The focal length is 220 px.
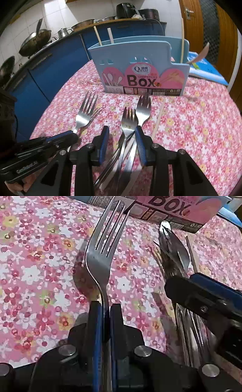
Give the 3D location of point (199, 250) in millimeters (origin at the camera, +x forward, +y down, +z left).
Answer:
(257, -52, -100)

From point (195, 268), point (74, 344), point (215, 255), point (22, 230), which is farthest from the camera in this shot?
point (215, 255)

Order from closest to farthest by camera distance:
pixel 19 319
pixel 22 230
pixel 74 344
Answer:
pixel 74 344, pixel 19 319, pixel 22 230

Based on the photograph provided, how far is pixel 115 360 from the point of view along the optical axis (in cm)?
7.9

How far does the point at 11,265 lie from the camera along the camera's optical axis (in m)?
0.125

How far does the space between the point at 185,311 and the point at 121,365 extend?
118mm

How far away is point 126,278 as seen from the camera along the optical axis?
0.560ft

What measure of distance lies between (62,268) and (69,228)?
0.042 metres

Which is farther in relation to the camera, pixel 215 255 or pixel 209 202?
pixel 215 255

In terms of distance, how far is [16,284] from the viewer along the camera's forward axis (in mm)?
122

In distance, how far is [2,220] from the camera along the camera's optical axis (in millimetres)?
136

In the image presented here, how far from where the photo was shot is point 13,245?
0.132m

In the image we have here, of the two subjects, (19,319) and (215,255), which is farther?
(215,255)

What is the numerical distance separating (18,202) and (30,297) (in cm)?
8.7

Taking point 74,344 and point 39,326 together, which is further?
point 39,326

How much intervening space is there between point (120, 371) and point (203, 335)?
4.82 inches

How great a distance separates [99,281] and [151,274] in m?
0.066

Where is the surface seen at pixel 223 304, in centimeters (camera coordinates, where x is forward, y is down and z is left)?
(12.2, 0.9, -6.3)

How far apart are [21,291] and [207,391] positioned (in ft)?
0.366

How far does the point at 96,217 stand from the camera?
18.9 cm

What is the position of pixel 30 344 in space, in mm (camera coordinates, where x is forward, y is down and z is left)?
(110, 30, 49)

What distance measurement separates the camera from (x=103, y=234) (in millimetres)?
157

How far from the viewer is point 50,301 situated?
0.129 m
